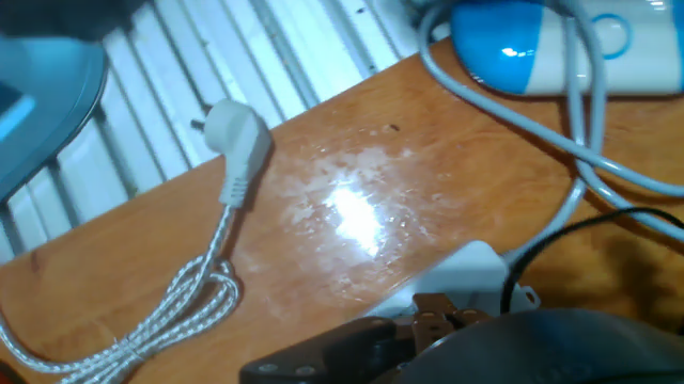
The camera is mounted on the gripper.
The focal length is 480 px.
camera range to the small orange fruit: Not in this picture
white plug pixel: (237, 144)
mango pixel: No mango visible
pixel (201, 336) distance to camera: 31.5 cm
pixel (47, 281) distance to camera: 32.8 cm
